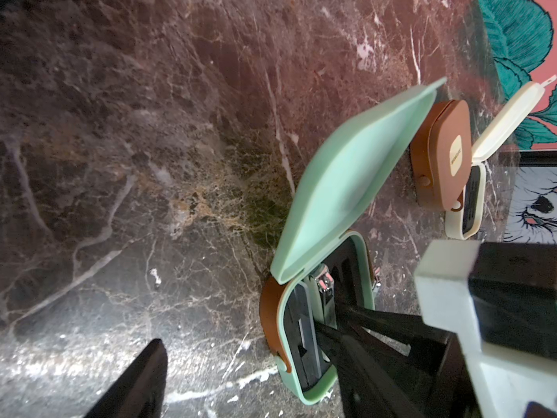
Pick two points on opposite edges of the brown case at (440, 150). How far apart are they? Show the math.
Real size ≈ 12.0 cm
Edges: (439, 102), (442, 210)
Size in the image = √((442 - 439)² + (210 - 102)²) = 108 px
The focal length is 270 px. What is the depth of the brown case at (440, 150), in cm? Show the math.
Depth = focal length × real size / size in the image = 270 × 12.0 / 108 = 30.0 cm
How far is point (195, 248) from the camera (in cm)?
15.2
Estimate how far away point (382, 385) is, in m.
0.070
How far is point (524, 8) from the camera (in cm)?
41.4
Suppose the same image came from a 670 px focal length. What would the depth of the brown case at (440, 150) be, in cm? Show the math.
Depth = focal length × real size / size in the image = 670 × 12.0 / 108 = 74.4 cm
